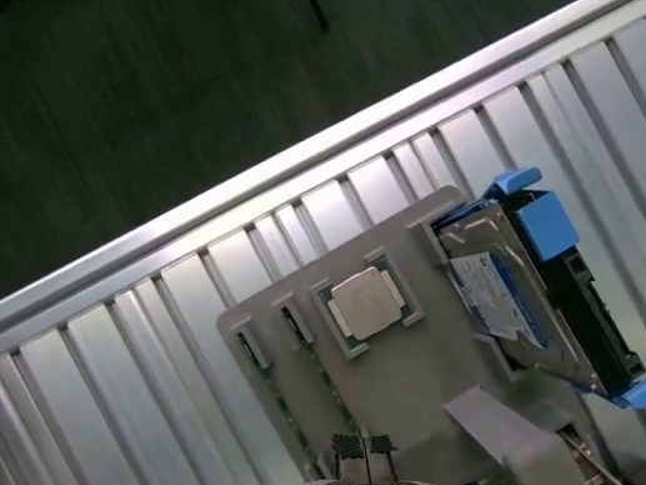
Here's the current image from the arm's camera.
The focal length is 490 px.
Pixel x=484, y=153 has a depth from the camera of 0.38 m.
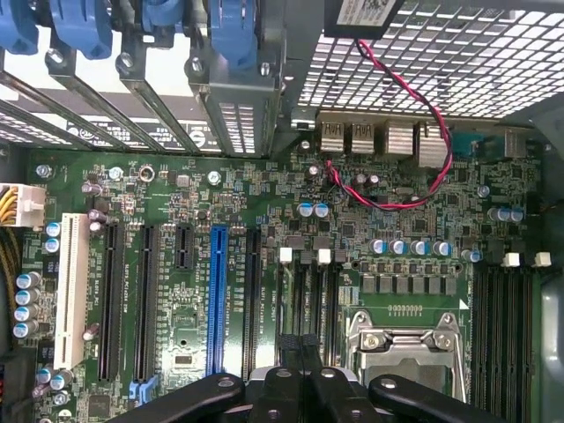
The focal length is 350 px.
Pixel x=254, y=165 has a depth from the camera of 0.21 m.
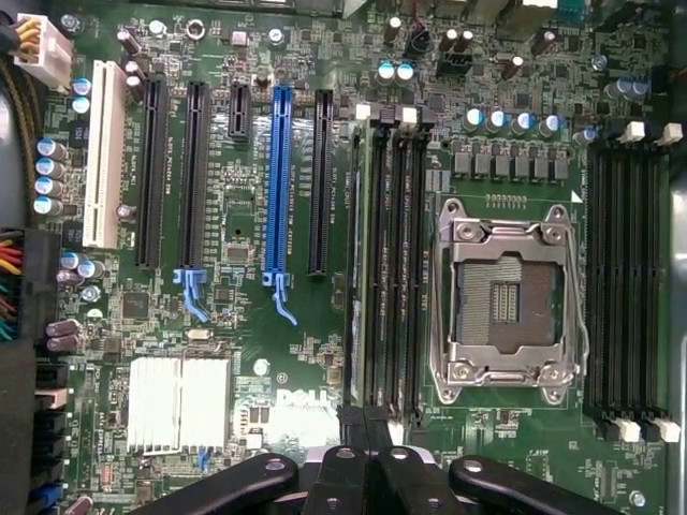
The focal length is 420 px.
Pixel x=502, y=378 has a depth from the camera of 0.21 m.
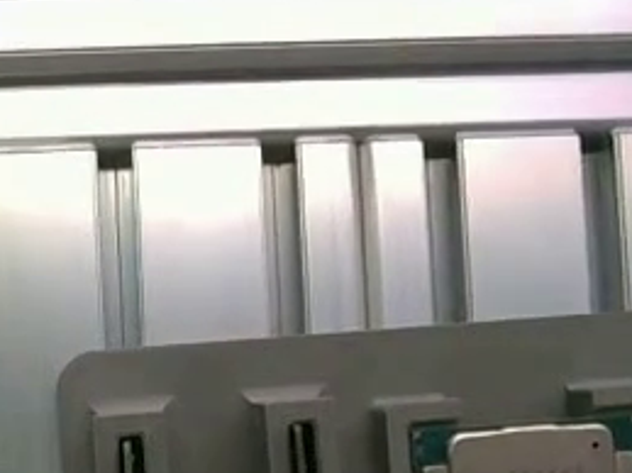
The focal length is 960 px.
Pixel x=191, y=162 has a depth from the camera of 0.24 m.
